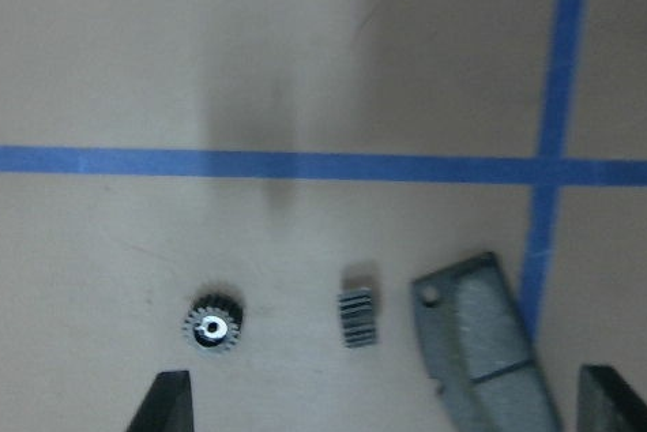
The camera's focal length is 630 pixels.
Say how far the tool tip is from the small dark toothed bearing gear at (214,319). Answer in centimetres. Round it.
14 cm

Would moving the gripper 7 cm in its pointing direction leave it still before the small dark ribbed bearing gear at (353,303)?
Yes

